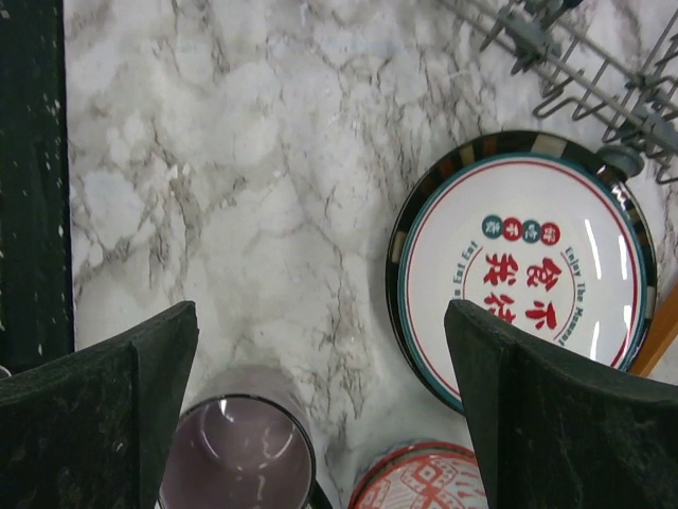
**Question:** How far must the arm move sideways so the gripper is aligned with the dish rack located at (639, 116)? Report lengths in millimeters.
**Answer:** 206 mm to the right

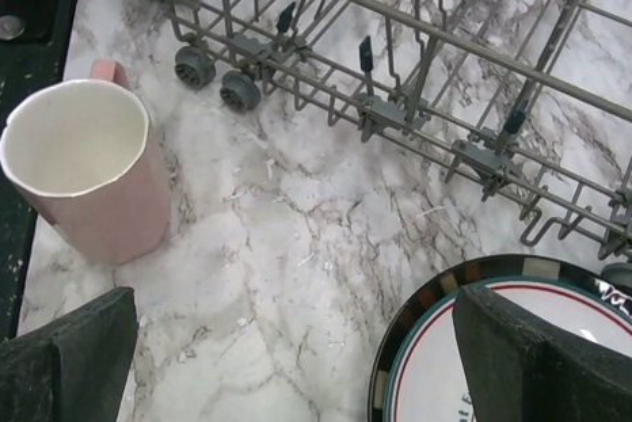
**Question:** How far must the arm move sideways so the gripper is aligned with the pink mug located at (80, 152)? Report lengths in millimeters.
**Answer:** 144 mm to the left

